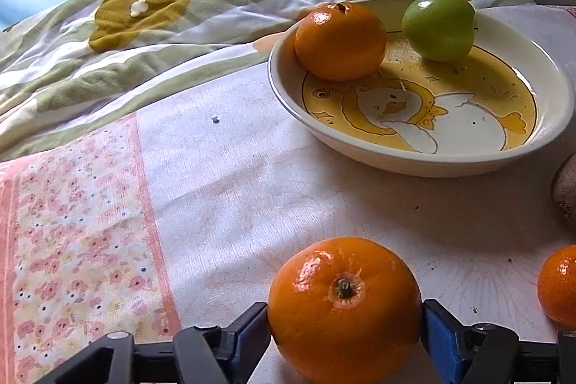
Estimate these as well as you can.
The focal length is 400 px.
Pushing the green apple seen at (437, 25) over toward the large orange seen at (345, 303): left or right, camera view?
left
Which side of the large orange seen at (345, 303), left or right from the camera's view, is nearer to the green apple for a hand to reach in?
right
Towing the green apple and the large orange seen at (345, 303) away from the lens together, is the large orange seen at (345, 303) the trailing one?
yes
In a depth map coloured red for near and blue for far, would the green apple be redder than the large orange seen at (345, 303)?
no
